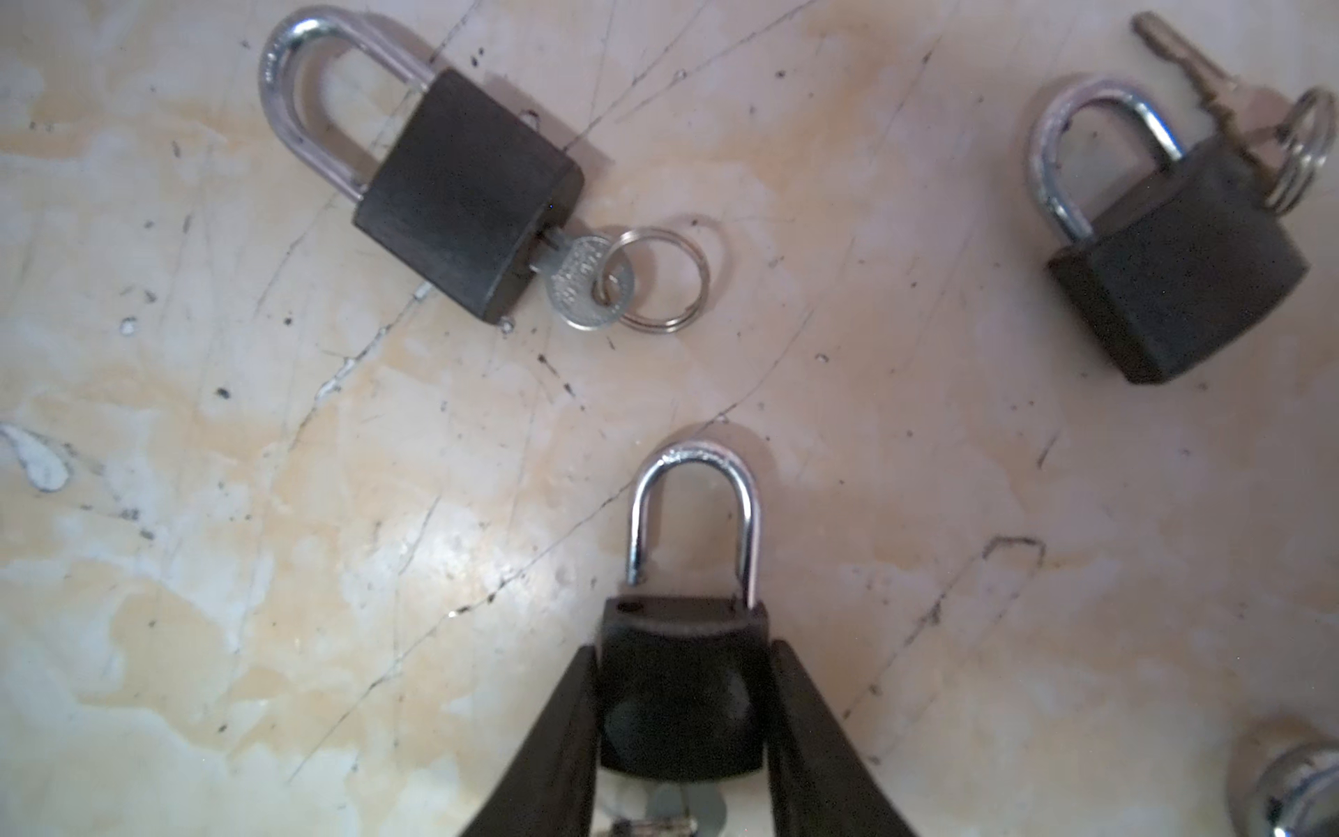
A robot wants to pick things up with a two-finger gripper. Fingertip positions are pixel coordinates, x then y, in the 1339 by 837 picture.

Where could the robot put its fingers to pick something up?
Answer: [[448, 366], [605, 112]]

